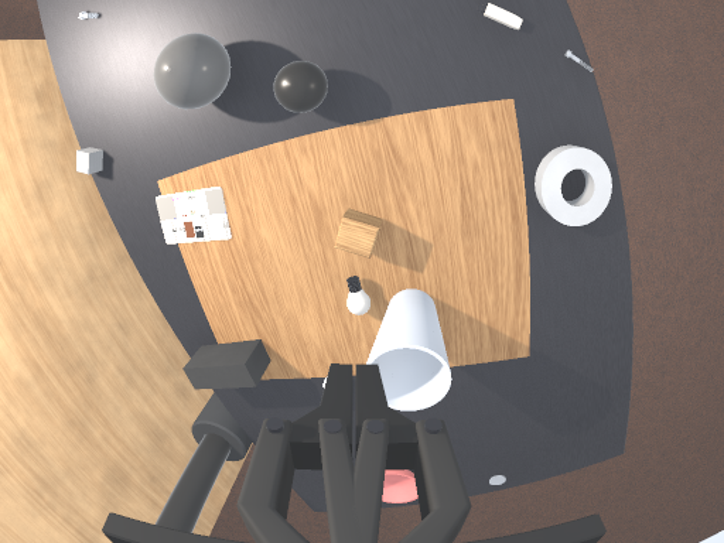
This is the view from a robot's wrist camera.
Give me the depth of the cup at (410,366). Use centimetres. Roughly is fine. 31 centimetres
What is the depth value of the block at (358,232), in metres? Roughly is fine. 0.30 metres
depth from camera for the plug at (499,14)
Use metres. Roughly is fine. 0.23 metres
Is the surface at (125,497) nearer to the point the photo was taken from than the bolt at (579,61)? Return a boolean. false
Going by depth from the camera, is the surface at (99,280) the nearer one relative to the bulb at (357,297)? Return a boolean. false
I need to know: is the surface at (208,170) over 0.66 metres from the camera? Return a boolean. false
